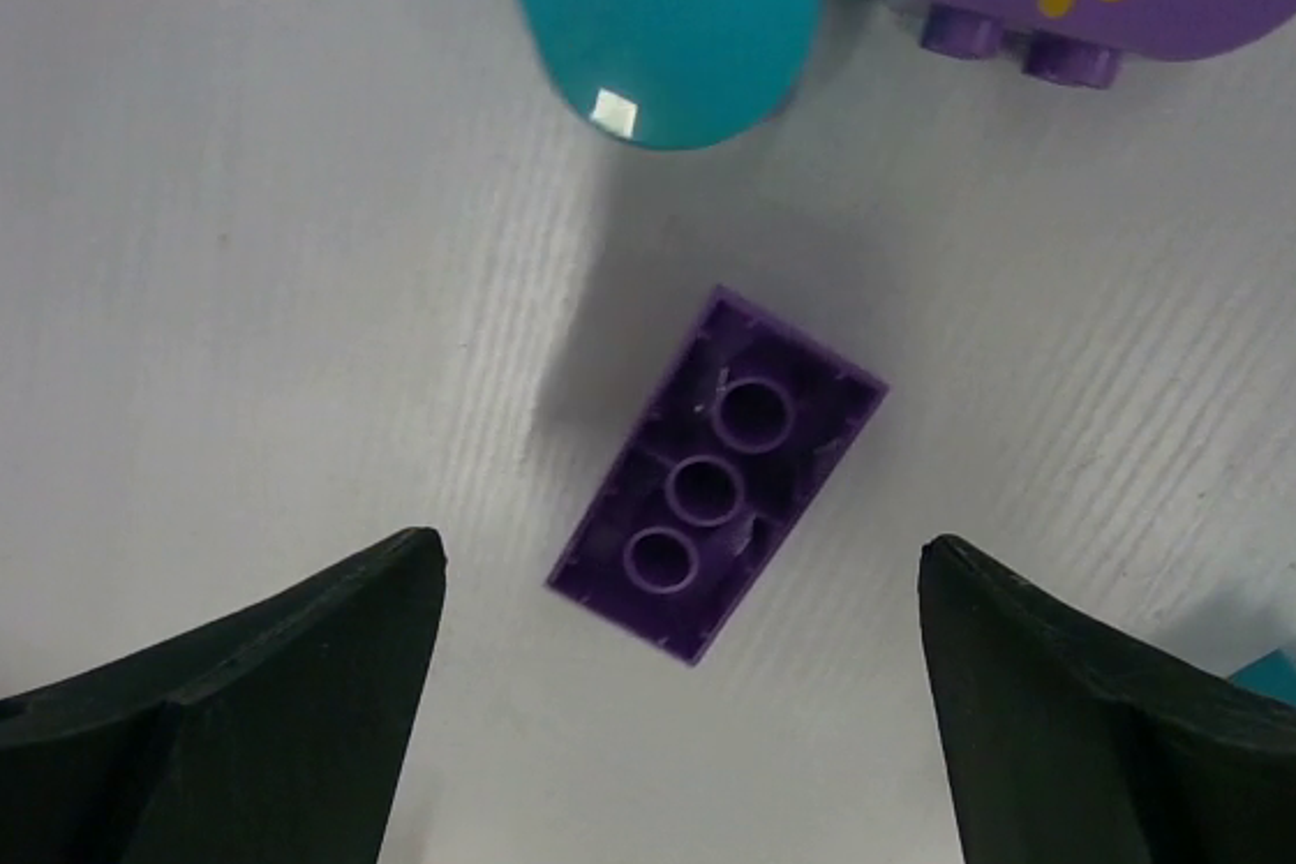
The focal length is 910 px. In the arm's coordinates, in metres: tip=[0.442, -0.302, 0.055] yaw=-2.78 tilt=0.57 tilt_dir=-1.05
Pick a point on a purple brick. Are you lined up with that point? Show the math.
Purple brick: at (717, 477)
Where the gripper would land: (679, 538)
Error right in the image ~ 0.007 m
Error up in the image ~ 0.010 m
Image right, in the arm's axes = (cos(yaw), sin(yaw)) = (cos(-2.78), sin(-2.78)) = (-0.935, -0.354)
Image up, in the arm's axes = (-sin(yaw), cos(yaw)) = (0.354, -0.935)
Move = error right * image right + error up * image up = 0.007 * (-0.935, -0.354) + 0.010 * (0.354, -0.935) = (-0.003, -0.012) m
New position = tip + move = (0.442, -0.302) + (-0.003, -0.012) = (0.439, -0.314) m
Length of the move = sqrt((-0.003)**2 + (-0.012)**2) = 0.012 m
Lined up (within 0.02 m)? 0.012 < 0.02, so yes
